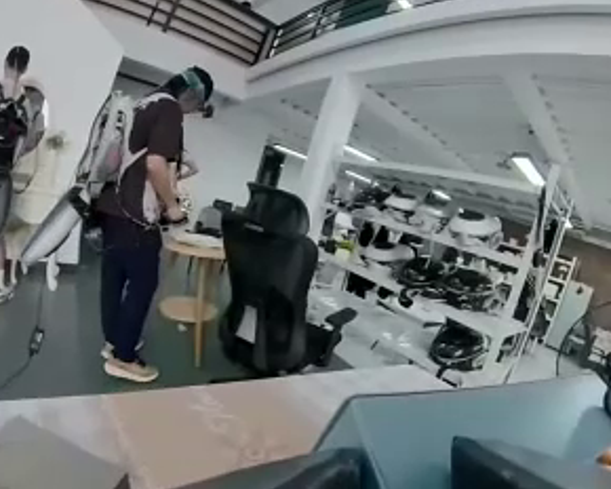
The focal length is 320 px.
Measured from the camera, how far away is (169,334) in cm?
225.4

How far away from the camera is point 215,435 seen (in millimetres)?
468

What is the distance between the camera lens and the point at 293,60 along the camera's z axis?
346.5 centimetres

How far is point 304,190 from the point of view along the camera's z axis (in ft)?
9.841

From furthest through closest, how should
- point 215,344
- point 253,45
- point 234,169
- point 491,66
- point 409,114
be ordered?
point 234,169
point 253,45
point 409,114
point 215,344
point 491,66

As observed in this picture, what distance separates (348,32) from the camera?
8.849 feet

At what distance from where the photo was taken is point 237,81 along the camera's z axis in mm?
4620

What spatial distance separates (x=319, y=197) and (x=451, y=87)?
5.559 feet

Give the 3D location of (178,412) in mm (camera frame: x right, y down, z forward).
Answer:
(-229, 271, 506)

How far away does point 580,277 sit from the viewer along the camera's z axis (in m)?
4.553

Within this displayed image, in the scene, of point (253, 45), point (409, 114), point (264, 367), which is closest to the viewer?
point (264, 367)

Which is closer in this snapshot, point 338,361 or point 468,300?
point 468,300

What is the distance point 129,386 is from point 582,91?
11.773ft

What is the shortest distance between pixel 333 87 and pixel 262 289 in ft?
7.551

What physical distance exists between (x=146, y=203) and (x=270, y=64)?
3.203m

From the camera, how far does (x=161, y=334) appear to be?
223.0 cm

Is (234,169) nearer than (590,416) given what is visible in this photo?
No

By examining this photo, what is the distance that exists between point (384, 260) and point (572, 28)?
6.637 feet

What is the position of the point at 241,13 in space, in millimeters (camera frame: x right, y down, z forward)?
(-1113, -3369, 4409)

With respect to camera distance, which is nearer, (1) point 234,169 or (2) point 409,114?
(2) point 409,114

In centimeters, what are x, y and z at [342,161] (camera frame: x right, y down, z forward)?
(30.2, -73.5, 279.4)

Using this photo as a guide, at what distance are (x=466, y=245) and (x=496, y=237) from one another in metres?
0.301

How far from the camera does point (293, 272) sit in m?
1.240
